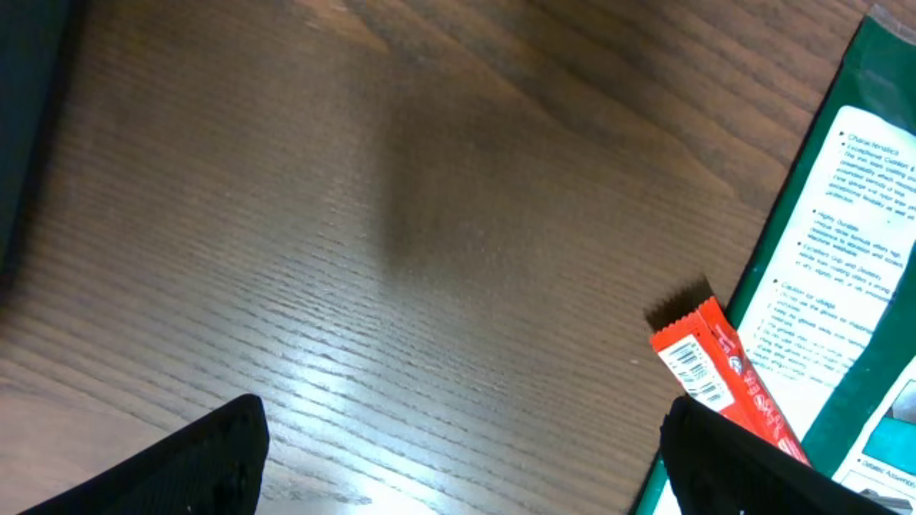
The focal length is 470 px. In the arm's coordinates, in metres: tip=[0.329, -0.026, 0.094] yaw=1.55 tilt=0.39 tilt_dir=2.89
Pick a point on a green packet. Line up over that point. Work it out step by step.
Green packet: at (822, 309)
Going straight down, the gripper lands at: (437, 319)
Error right in the image ≈ 0.163 m
Error up in the image ≈ 0.006 m
Image right, in the arm's axes = (cos(yaw), sin(yaw)) = (cos(1.55), sin(1.55)) = (0.021, 1.000)
Image up, in the arm's axes = (-sin(yaw), cos(yaw)) = (-1.000, 0.021)
Move = error right × image right + error up × image up = 0.163 × (0.021, 1.000) + 0.006 × (-1.000, 0.021) = (-0.003, 0.163) m
New position = tip + move = (0.329, -0.026) + (-0.003, 0.163) = (0.326, 0.137) m
Distance to move = √((-0.003)² + 0.163²) = 0.163 m
Lined up before moving (within 0.02 m)? 0.163 ≥ 0.02, so no
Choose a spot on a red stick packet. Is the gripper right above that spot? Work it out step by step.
Red stick packet: at (697, 348)
Going straight down, the gripper lands at: (437, 319)
Error right in the image ≈ 0.107 m
Error up in the image ≈ -0.009 m
Image right, in the arm's axes = (cos(yaw), sin(yaw)) = (cos(1.55), sin(1.55)) = (0.021, 1.000)
Image up, in the arm's axes = (-sin(yaw), cos(yaw)) = (-1.000, 0.021)
Move = error right × image right + error up × image up = 0.107 × (0.021, 1.000) + (-0.009) × (-1.000, 0.021) = (0.011, 0.107) m
New position = tip + move = (0.329, -0.026) + (0.011, 0.107) = (0.340, 0.081) m
Distance to move = √(0.011² + 0.107²) = 0.108 m
Lined up (within 0.02 m)? 0.108 ≥ 0.02, so no
